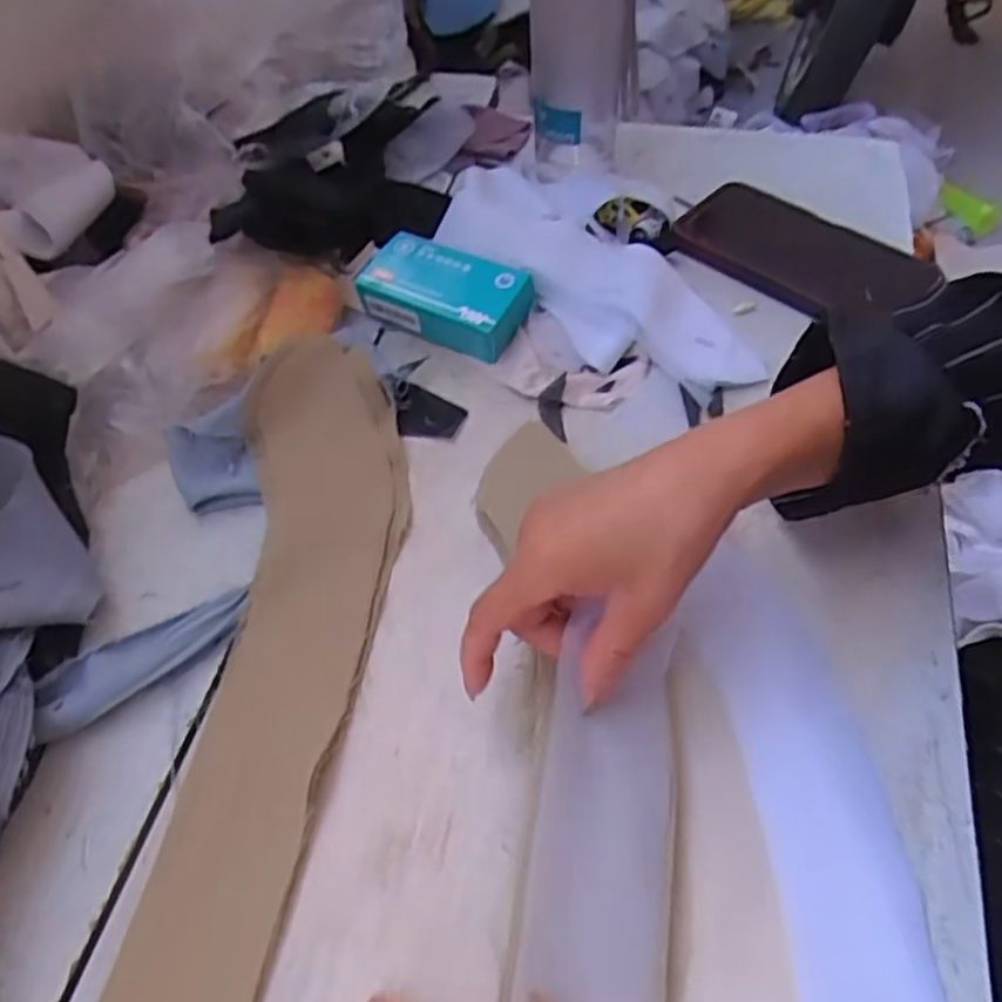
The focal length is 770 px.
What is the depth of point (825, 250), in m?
0.515
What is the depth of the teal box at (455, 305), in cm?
49.5
